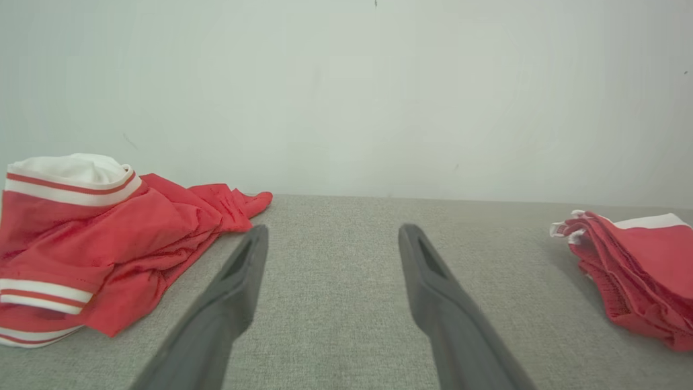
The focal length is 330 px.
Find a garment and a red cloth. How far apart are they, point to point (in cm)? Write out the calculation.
Garment: at (106, 229), depth ≈ 21.9 cm
Red cloth: at (677, 298), depth ≈ 21.1 cm
Offset across the image ≈ 39.5 cm
Depth offset = 21.9 − 21.1 = 0.8 cm
Total distance = √(offset across the image² + depth offset²) = √(39.5² + 0.8²) = 39.5 cm
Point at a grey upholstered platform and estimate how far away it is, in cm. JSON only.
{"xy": [331, 388], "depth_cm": 19.4}
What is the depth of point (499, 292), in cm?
26.9
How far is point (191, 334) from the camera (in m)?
0.067
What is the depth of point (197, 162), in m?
0.570
